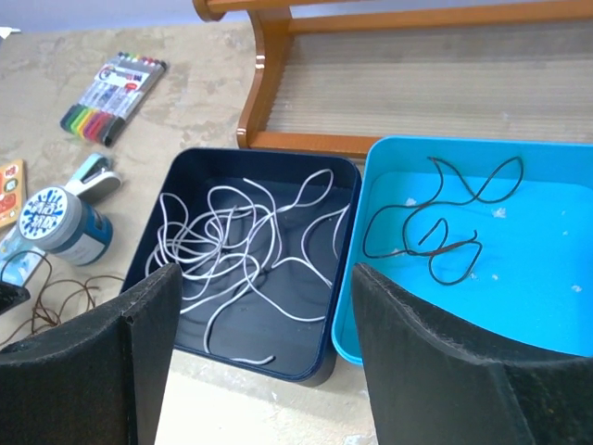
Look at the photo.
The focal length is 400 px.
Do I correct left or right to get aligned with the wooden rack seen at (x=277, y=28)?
right

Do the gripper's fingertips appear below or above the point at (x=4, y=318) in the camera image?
above

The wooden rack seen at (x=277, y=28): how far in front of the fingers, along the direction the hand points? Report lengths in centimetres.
36.8 cm

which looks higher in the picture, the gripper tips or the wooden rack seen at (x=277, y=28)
the wooden rack seen at (x=277, y=28)

